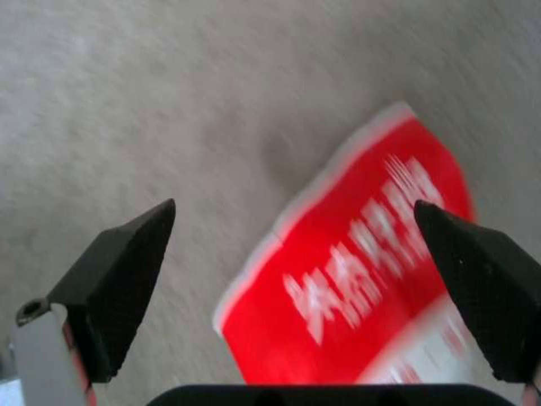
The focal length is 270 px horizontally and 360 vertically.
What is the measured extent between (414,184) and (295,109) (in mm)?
89

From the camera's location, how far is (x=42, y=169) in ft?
0.779

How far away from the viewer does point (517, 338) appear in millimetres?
73

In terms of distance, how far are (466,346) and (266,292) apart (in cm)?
12.3

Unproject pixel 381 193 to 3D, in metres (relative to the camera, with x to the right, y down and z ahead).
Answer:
(0.071, -0.005, 0.175)

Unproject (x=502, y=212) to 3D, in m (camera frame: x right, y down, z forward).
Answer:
(0.153, 0.005, 0.179)

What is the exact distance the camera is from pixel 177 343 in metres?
0.213

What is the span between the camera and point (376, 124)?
19.0 cm

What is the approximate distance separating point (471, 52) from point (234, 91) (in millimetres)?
165

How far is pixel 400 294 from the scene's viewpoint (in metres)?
0.166

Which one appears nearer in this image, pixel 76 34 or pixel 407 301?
pixel 407 301

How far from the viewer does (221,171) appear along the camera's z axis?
21.2cm

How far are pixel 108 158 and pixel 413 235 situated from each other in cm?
23.5

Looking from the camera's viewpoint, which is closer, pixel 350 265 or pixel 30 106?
pixel 350 265

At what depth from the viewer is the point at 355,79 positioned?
0.638ft

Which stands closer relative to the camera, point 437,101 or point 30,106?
point 437,101

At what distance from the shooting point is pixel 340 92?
0.197m

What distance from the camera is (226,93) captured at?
21.0cm

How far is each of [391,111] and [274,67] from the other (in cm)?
8.7

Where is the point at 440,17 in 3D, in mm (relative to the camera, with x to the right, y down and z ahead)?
(114, -94, 183)

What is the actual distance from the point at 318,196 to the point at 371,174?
3.7 cm
